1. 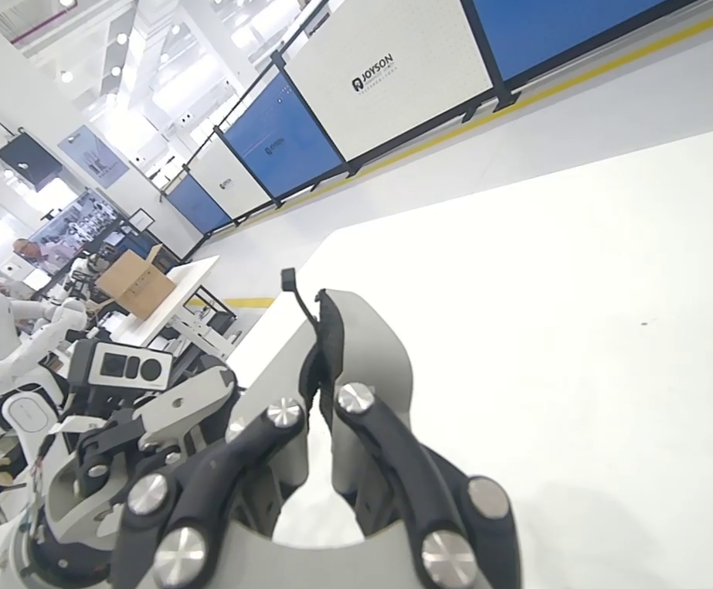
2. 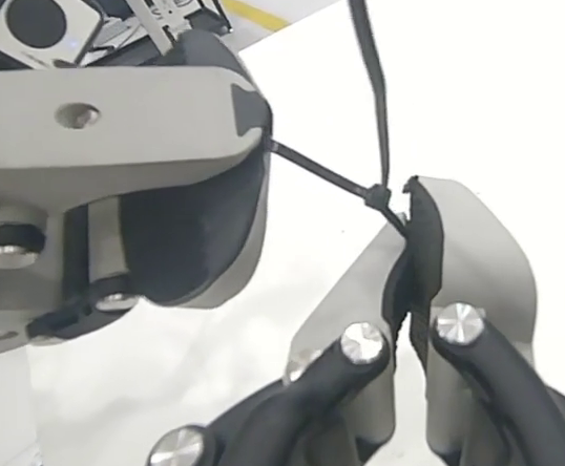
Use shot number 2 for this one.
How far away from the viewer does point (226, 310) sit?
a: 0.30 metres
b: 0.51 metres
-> a
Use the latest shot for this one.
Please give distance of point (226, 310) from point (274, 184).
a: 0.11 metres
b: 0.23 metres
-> a
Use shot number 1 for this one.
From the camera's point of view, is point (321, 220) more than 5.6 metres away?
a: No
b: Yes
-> a
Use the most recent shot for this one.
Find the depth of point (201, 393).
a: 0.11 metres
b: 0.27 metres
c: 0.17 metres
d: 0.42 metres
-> b
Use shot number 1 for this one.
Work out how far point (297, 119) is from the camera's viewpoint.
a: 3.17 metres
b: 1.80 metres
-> a
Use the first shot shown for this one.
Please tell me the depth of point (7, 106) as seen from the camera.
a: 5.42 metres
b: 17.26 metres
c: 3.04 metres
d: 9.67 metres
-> c
